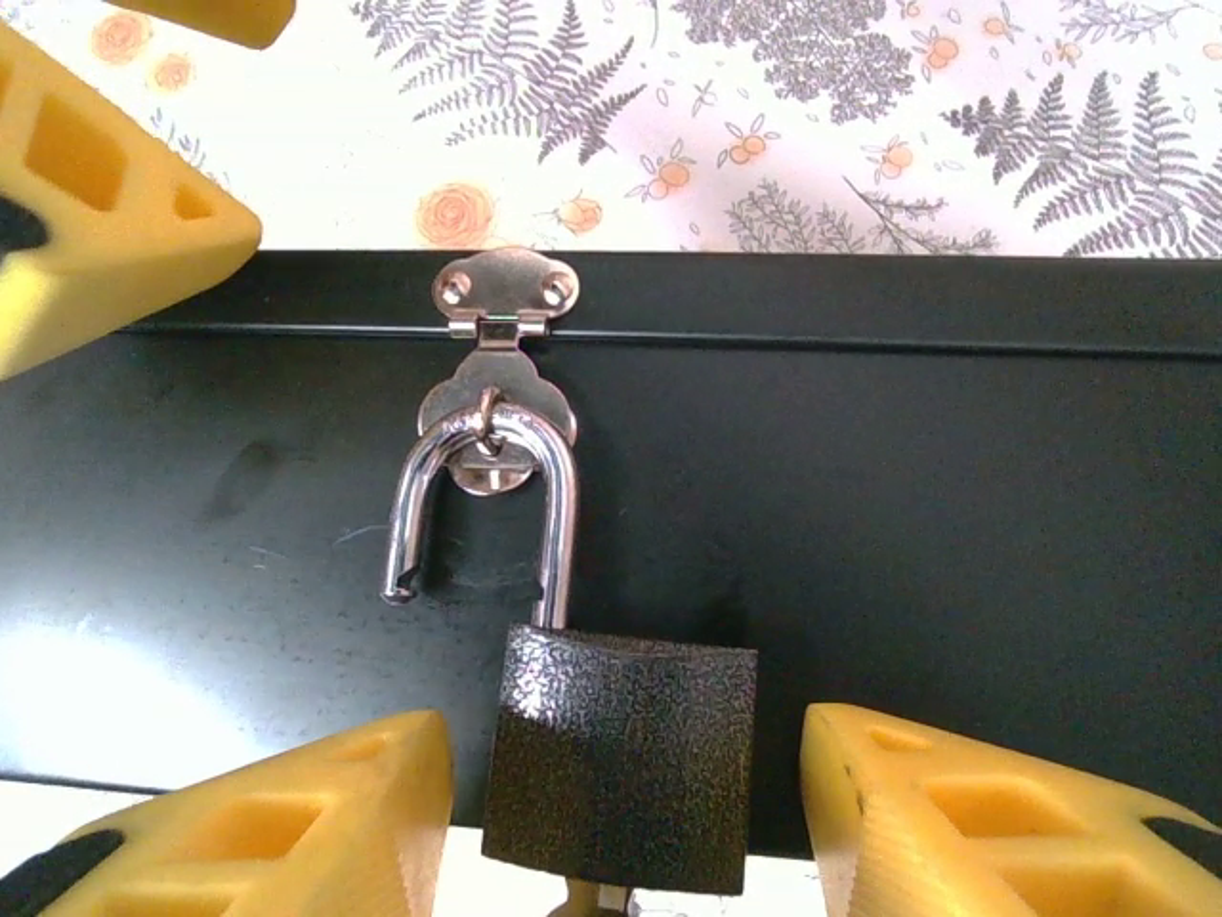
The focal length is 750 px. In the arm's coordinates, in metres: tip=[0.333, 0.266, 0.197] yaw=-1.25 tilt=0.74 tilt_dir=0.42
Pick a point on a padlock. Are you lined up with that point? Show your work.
Padlock: pixel (615, 736)
Going straight down, the gripper lands at: (626, 742)
Error right in the image ≈ 0.000 m
Error up in the image ≈ 0.001 m
Image right, in the arm's axes = (cos(yaw), sin(yaw)) = (cos(-1.25), sin(-1.25)) = (0.315, -0.949)
Image up, in the arm's axes = (-sin(yaw), cos(yaw)) = (0.949, 0.315)
Move = error right * image right + error up * image up = 0.000 * (0.315, -0.949) + 0.001 * (0.949, 0.315) = (0.001, 0.000) m
Goal = tip + move = (0.333, 0.266) + (0.001, 0.000) = (0.334, 0.266) m
Distance to move = sqrt(0.001^2 + 0.000^2) = 0.001 m
Lined up (within 0.02 m)? 0.001 < 0.02, so yes
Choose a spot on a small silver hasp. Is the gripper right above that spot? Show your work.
Small silver hasp: pixel (503, 291)
Going straight down, the gripper lands at: (626, 742)
Error right in the image ≈ -0.017 m
Error up in the image ≈ 0.064 m
Image right, in the arm's axes = (cos(yaw), sin(yaw)) = (cos(-1.25), sin(-1.25)) = (0.315, -0.949)
Image up, in the arm's axes = (-sin(yaw), cos(yaw)) = (0.949, 0.315)
Move = error right * image right + error up * image up = -0.017 * (0.315, -0.949) + 0.064 * (0.949, 0.315) = (0.055, 0.036) m
Goal = tip + move = (0.333, 0.266) + (0.055, 0.036) = (0.388, 0.302) m
Distance to move = sqrt(0.055^2 + 0.036^2) = 0.066 m
Lined up (within 0.02 m)? 0.066 >= 0.02, so no
